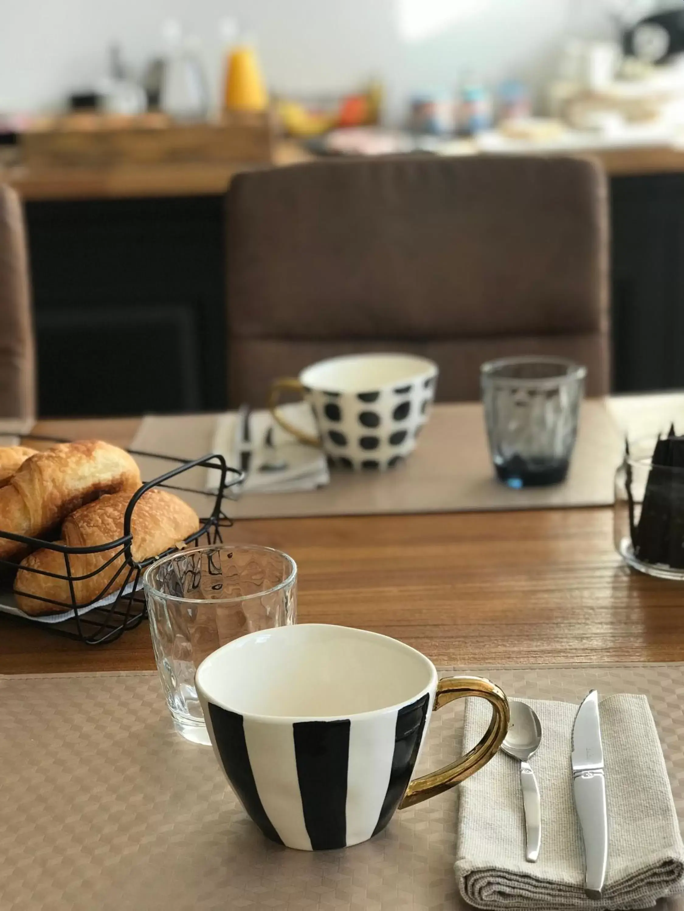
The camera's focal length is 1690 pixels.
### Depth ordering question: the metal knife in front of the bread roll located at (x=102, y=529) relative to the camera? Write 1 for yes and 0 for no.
1

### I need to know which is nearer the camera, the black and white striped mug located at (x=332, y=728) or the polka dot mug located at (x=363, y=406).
The black and white striped mug

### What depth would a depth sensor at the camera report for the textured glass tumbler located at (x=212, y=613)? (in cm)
88.9 centimetres

